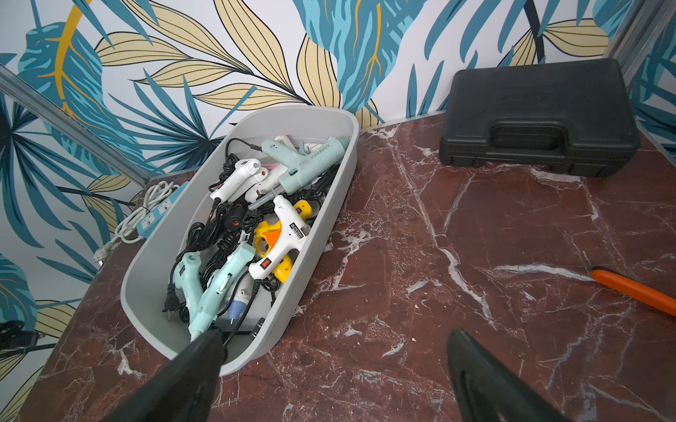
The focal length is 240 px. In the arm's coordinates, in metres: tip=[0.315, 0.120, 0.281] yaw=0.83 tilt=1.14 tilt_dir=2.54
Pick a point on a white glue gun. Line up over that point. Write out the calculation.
White glue gun: pixel (292, 236)
Where the gripper would land: (396, 384)
Gap right in the picture ≈ -0.129 m
Gap up in the picture ≈ 0.178 m
Picture right, in the arm's axes = (cos(yaw), sin(yaw)) = (cos(0.83), sin(0.83)) = (0.675, 0.738)
Picture up, in the arm's axes = (-sin(yaw), cos(yaw)) = (-0.738, 0.675)
Move = gap right × picture right + gap up × picture up = -0.129 × (0.675, 0.738) + 0.178 × (-0.738, 0.675) = (-0.218, 0.025) m
Goal = tip + move = (0.315, 0.120) + (-0.218, 0.025) = (0.097, 0.145) m
Distance to move = √((-0.218)² + 0.025²) = 0.219 m
Already lined up (within 0.02 m)? 0.219 ≥ 0.02, so no
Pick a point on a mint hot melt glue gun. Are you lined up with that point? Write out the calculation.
Mint hot melt glue gun: pixel (306, 167)
Where the gripper would land: (396, 384)
Gap right in the picture ≈ -0.110 m
Gap up in the picture ≈ 0.307 m
Picture right, in the arm's axes = (cos(yaw), sin(yaw)) = (cos(0.83), sin(0.83)) = (0.675, 0.738)
Picture up, in the arm's axes = (-sin(yaw), cos(yaw)) = (-0.738, 0.675)
Move = gap right × picture right + gap up × picture up = -0.110 × (0.675, 0.738) + 0.307 × (-0.738, 0.675) = (-0.301, 0.126) m
Goal = tip + move = (0.315, 0.120) + (-0.301, 0.126) = (0.014, 0.246) m
Distance to move = √((-0.301)² + 0.126²) = 0.326 m
Lined up (within 0.02 m)? 0.326 ≥ 0.02, so no
